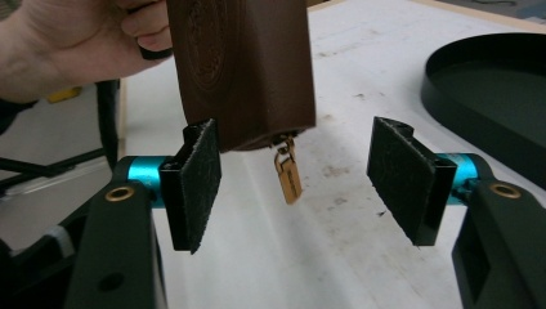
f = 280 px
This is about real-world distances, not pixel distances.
The distance from the spot at pixel (177, 104) to the spot at pixel (267, 280) is 26.2 centimetres.
From the lens, the spot at pixel (133, 290) is about 4.7 centimetres away.
Of the spot at pixel (245, 34) and the spot at pixel (469, 92), the lower depth value goes to the spot at pixel (245, 34).
The spot at pixel (267, 280) sits 17.7 centimetres from the camera.
Measured from the camera, the spot at pixel (460, 19) is 40.6 centimetres away.
